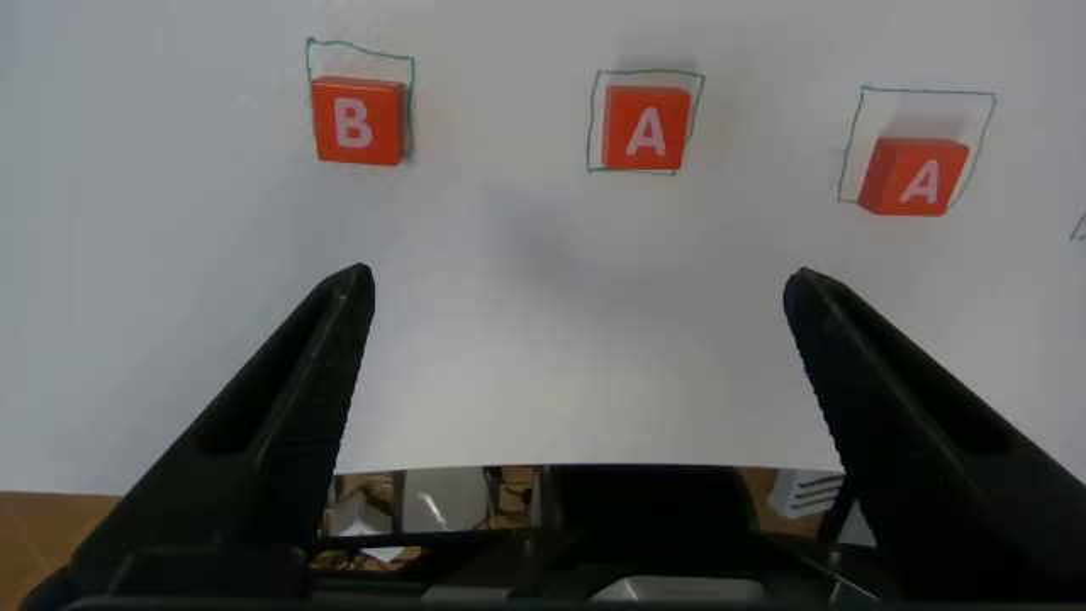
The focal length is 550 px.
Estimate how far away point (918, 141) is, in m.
0.221
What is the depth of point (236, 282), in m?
0.245
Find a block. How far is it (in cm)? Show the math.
Location: (913, 168)
Endpoints: (911, 214), (915, 139)
Size in pixels = √((915 - 911)² + (214 - 139)²) = 75 px
True size ≈ 3.1 cm
Depth = focal length · true size / size in pixels = 550 · 3.1 / 75 = 22.7 cm
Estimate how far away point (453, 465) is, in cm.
30.2
